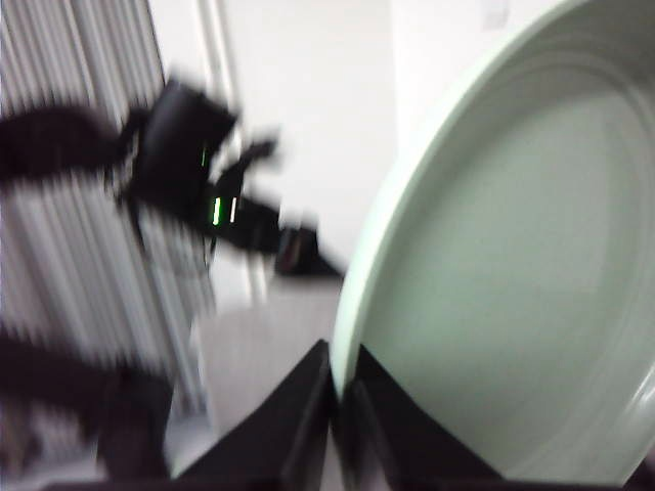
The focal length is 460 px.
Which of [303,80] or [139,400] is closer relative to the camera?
[139,400]

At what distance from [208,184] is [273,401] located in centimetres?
33.6

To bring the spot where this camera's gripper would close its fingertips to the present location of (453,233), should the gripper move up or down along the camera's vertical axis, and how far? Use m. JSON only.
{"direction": "up", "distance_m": 0.033}

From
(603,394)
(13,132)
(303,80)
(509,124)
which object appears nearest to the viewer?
(509,124)

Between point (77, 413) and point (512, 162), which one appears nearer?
point (512, 162)

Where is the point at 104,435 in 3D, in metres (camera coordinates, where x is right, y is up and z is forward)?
(-0.249, -0.207, 0.501)

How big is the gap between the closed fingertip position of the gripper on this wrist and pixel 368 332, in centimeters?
1.3

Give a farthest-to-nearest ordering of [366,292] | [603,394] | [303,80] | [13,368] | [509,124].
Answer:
[303,80] → [13,368] → [603,394] → [509,124] → [366,292]

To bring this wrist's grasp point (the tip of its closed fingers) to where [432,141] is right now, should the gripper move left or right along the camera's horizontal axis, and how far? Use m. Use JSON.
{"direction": "right", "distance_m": 0.018}

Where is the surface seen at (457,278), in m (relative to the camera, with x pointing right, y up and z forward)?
(0.040, -0.011, 0.152)

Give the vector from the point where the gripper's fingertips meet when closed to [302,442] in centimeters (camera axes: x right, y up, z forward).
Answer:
(-0.7, -0.4, -4.5)

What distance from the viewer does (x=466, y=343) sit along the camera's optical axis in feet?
0.537

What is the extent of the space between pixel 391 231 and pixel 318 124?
930 mm

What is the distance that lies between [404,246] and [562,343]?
104mm

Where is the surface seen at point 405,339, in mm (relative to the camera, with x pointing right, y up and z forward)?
(22, -30, 143)

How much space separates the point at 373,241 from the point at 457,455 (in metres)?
0.042

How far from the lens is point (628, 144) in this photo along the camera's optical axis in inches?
6.48

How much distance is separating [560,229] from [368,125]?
2.790 feet

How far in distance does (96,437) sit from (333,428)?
502mm

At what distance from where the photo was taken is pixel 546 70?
0.131 m

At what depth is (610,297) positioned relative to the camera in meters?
0.196

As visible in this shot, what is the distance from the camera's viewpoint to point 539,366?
0.191 metres

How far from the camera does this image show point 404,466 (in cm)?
6.8

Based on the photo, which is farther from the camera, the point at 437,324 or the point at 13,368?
the point at 13,368

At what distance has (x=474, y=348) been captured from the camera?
167mm

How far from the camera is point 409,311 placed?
0.142 meters

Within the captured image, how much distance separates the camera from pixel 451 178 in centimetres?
13.4
